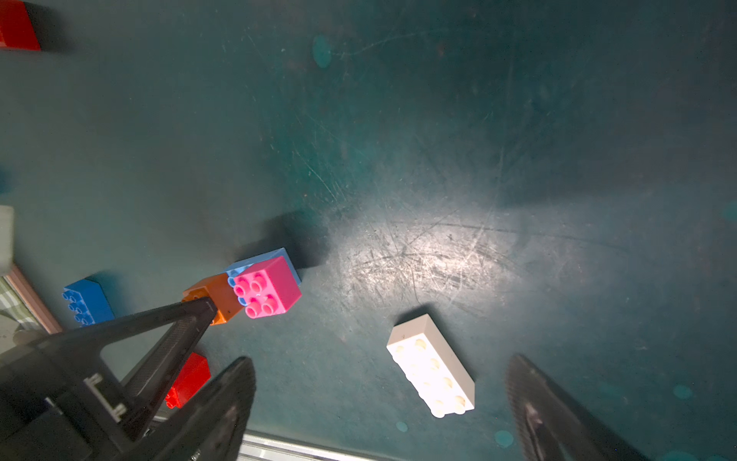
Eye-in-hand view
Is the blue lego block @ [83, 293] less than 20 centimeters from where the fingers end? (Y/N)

N.

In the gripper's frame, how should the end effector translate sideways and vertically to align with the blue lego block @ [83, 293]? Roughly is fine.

36 centimeters to the left, then 13 centimeters down.

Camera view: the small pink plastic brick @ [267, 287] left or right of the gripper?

Left.

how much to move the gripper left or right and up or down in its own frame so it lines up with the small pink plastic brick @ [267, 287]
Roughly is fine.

7 centimeters to the left, then 2 centimeters down.

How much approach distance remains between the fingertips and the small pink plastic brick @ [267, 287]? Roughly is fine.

7 centimeters.

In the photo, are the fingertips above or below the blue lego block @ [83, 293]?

Below.

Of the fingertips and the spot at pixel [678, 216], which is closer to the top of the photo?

The spot at pixel [678, 216].

